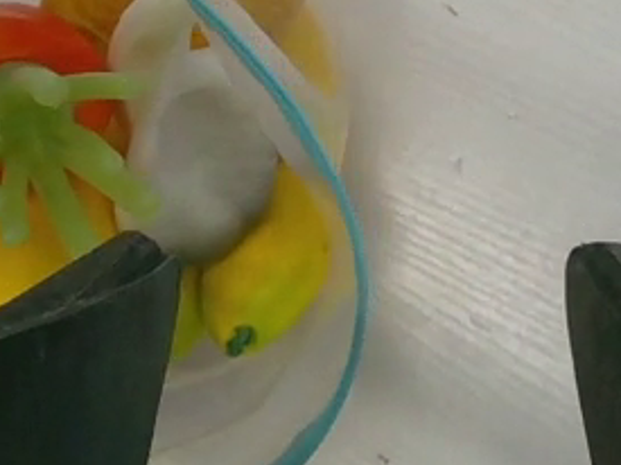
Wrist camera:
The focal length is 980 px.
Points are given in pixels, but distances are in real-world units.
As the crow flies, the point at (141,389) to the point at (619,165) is 256 mm.
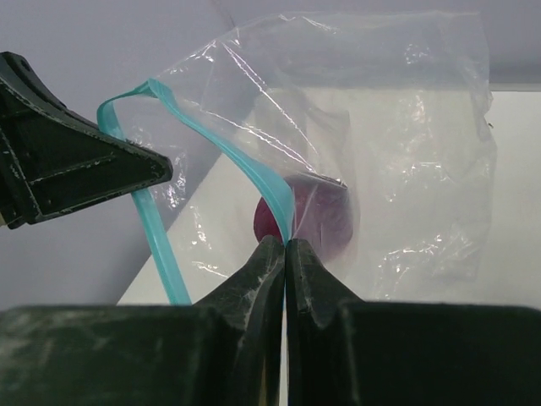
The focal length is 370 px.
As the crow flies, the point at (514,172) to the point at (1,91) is 538 mm.
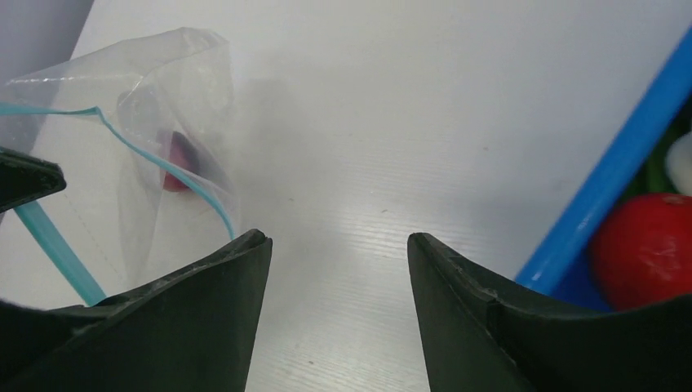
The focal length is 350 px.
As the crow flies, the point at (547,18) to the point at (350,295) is 346 mm.
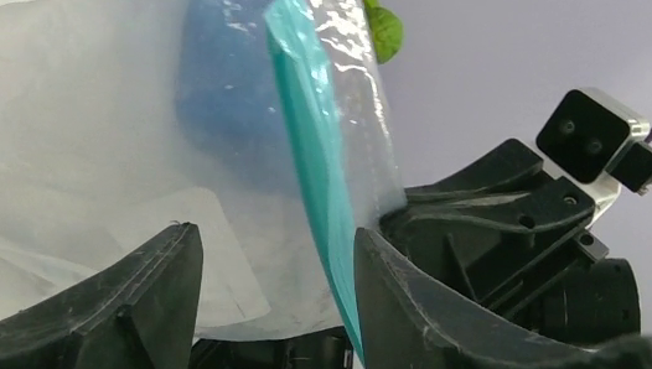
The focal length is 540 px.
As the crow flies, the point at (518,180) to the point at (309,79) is 168 mm.
